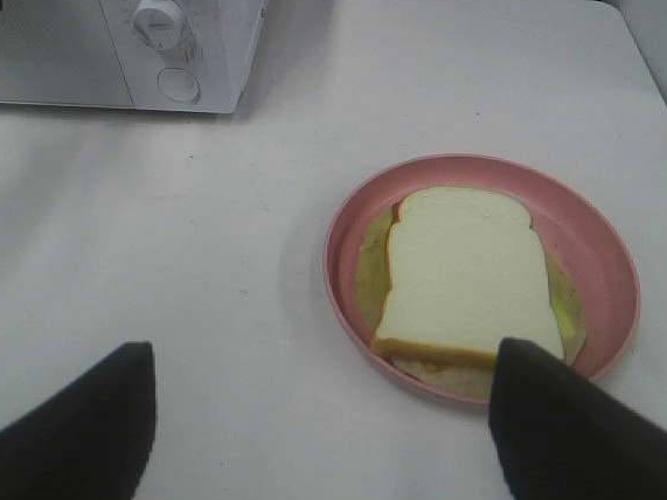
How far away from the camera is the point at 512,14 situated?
651 mm

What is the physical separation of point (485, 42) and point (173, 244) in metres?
0.40

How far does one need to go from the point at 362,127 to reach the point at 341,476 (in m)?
0.31

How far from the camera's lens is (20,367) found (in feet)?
1.26

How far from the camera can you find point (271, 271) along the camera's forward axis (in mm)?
433

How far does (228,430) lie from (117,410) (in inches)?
10.85

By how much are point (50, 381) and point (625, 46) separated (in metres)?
0.62

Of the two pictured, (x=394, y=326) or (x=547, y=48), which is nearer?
(x=394, y=326)

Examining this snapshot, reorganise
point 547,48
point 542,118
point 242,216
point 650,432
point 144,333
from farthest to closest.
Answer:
point 547,48, point 542,118, point 242,216, point 144,333, point 650,432

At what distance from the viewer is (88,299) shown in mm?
417

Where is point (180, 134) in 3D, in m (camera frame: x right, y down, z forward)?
(-0.139, -0.105, 0.526)

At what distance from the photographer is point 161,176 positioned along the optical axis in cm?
49.3

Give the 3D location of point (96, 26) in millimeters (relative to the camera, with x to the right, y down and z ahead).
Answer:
(-188, -177, 457)

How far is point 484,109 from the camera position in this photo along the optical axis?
1.805 feet

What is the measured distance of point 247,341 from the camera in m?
0.40

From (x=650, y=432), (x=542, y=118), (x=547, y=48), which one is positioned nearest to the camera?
(x=650, y=432)

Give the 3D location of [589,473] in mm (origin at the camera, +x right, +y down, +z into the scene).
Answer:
(37, 32, 86)

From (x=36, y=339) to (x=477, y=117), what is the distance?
1.342ft

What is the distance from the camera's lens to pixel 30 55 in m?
0.48

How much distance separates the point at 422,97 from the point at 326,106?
93 millimetres

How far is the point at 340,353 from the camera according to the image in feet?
1.28

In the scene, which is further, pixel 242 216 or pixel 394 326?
pixel 242 216

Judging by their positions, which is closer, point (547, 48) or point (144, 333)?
point (144, 333)
